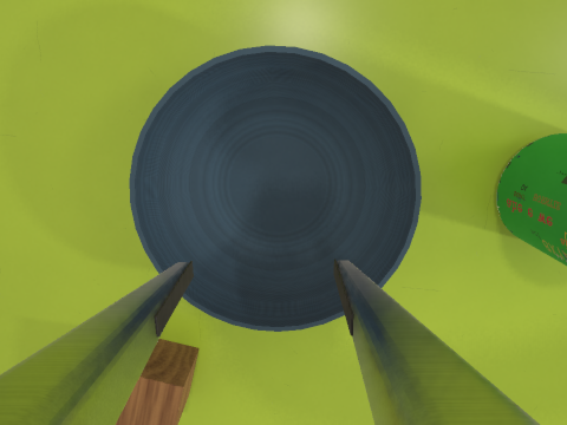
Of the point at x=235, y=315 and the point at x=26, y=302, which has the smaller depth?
the point at x=235, y=315
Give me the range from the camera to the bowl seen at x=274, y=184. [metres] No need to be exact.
0.26 meters
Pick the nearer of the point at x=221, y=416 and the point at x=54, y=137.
the point at x=54, y=137
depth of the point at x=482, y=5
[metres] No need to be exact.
0.23 meters
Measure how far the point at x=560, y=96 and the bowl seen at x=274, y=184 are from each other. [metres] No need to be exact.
0.19 meters
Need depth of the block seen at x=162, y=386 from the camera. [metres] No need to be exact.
0.26 meters
